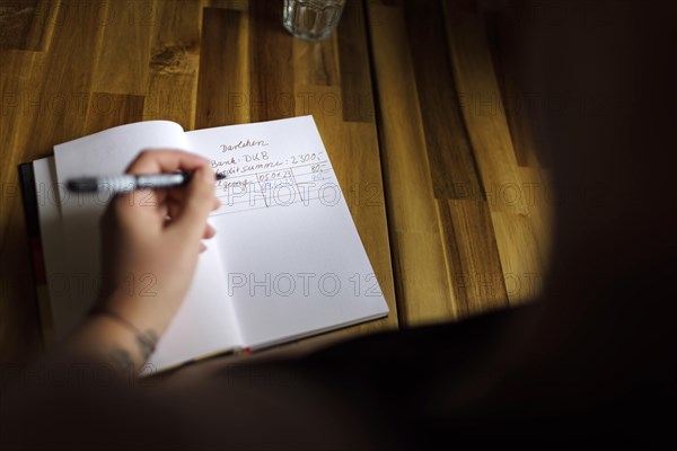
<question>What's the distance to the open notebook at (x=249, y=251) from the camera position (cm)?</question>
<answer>roughly 52.8 cm</answer>
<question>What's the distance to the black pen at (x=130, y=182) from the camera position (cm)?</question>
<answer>roughly 46.5 cm</answer>
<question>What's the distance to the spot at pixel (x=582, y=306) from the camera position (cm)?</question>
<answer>roughly 28.6 cm</answer>
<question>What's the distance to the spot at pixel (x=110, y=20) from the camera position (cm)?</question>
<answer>roughly 66.4 cm</answer>
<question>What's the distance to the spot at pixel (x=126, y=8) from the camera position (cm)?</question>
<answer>roughly 67.8 cm</answer>
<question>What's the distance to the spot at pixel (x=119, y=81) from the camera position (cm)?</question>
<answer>roughly 61.9 cm</answer>
